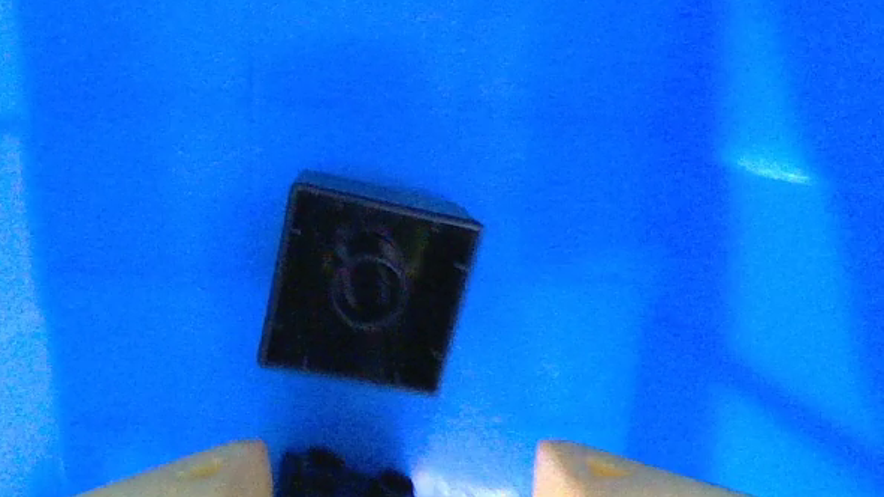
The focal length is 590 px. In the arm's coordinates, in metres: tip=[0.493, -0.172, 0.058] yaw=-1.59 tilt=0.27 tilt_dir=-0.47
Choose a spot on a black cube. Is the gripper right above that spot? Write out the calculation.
Black cube: at (370, 282)
Going straight down, the gripper lands at: (381, 380)
Offset right in the picture ≈ -0.004 m
Offset up in the picture ≈ 0.028 m
Picture right, in the arm's axes = (cos(yaw), sin(yaw)) = (cos(-1.59), sin(-1.59)) = (-0.019, -1.000)
Picture up, in the arm's axes = (-sin(yaw), cos(yaw)) = (1.000, -0.019)
Move = offset right × picture right + offset up × picture up = -0.004 × (-0.019, -1.000) + 0.028 × (1.000, -0.019) = (0.028, 0.003) m
New position = tip + move = (0.493, -0.172) + (0.028, 0.003) = (0.521, -0.169) m
Distance to move = √(0.028² + 0.003²) = 0.028 m
Lined up (within 0.02 m)? 0.028 ≥ 0.02, so no
